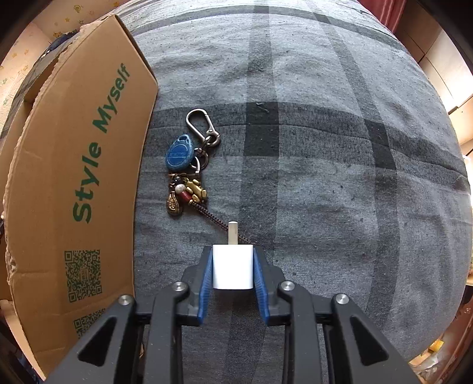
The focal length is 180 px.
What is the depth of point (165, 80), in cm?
16.6
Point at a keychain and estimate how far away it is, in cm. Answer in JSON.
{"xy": [189, 165], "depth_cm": 14.5}
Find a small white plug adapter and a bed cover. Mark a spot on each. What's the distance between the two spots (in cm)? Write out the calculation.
Small white plug adapter: pixel (233, 270), depth ≈ 10.9 cm
Bed cover: pixel (339, 177), depth ≈ 12.7 cm
Offset in the image plane ≈ 10.6 cm
Depth offset = 12.7 − 10.9 = 1.8 cm
Straight-line distance = √(offset in the image plane² + depth offset²) = √(10.6² + 1.8²) = 10.8 cm
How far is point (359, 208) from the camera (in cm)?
12.1
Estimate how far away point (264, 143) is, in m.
0.140
